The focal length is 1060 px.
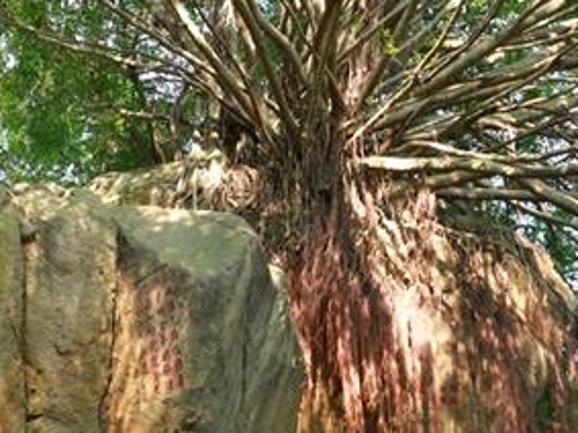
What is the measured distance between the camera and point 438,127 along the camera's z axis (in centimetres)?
747

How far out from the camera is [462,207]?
802 centimetres

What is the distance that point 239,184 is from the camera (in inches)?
273

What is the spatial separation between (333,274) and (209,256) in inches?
60.7

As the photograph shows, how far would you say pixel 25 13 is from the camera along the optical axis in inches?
347

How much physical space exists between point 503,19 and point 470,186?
2555 millimetres

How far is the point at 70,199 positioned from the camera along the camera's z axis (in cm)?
489

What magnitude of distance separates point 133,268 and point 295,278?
1.69m

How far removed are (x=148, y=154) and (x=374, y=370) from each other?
4541 mm

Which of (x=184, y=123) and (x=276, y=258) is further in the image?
(x=184, y=123)

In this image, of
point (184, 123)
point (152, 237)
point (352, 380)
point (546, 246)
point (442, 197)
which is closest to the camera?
point (152, 237)

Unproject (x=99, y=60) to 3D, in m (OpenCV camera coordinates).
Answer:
(-1.63, -1.34, 9.07)

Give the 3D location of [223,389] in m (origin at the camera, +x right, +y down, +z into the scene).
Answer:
(-0.28, 0.75, 4.59)

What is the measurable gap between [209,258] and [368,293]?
1.73m

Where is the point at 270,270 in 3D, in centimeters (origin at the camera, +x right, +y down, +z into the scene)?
(-9, 27, 537)

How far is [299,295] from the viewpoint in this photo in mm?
6205

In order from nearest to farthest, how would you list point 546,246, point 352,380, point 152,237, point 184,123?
point 152,237 → point 352,380 → point 184,123 → point 546,246

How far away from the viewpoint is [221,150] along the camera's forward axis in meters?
7.42

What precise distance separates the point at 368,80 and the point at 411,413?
209cm

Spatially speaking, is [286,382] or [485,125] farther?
[485,125]

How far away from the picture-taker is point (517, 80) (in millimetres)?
6910

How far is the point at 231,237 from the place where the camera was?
5.02 meters

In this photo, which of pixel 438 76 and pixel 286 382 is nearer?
pixel 286 382
